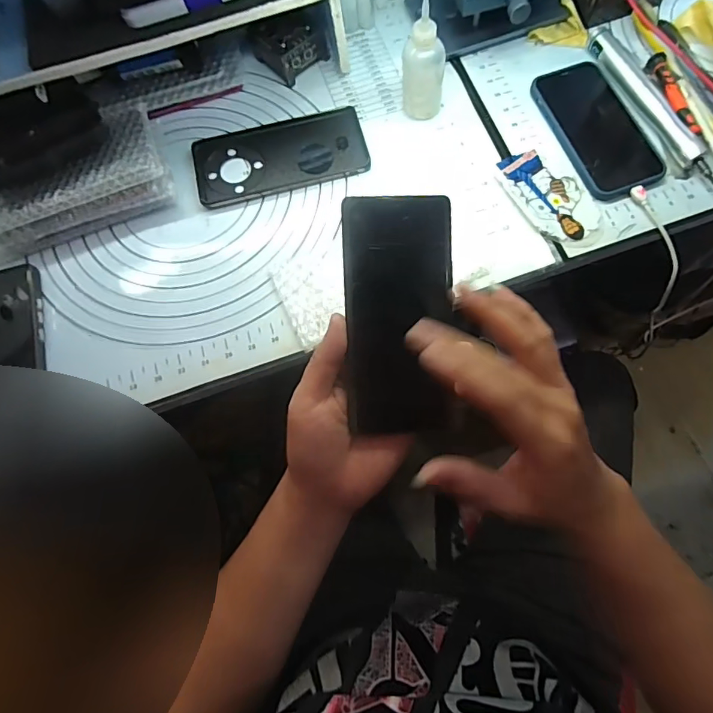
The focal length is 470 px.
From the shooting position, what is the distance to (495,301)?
0.898 ft

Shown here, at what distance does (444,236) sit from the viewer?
0.297 metres

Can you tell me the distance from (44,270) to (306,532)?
33.1 cm

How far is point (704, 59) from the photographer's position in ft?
1.375

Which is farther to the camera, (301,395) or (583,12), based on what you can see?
(583,12)

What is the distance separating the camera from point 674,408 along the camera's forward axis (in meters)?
1.013

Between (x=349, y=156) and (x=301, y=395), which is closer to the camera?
(x=301, y=395)

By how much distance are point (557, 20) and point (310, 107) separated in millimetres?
277

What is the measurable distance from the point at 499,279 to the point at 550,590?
34.2 centimetres

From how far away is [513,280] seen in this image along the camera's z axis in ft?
1.287

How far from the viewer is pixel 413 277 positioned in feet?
0.985

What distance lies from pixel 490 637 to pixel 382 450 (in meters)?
0.176

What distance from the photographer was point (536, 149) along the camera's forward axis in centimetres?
42.0

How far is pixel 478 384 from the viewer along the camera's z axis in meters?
0.243

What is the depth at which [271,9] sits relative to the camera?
38.8cm

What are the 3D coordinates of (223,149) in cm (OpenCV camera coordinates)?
(-12.9, -20.5, 45.5)

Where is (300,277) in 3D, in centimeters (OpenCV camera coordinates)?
(-4.8, -7.0, 40.7)

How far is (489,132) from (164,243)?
0.326 m

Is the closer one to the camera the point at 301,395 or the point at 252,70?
the point at 301,395

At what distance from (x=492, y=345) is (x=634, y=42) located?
431 millimetres

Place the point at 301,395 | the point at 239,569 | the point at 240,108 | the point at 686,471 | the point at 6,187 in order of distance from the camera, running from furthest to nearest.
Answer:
the point at 686,471 → the point at 240,108 → the point at 6,187 → the point at 239,569 → the point at 301,395

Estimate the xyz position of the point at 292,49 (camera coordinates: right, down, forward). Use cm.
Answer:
(-6.2, -30.2, 43.9)

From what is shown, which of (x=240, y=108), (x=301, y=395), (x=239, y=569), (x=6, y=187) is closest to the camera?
(x=301, y=395)
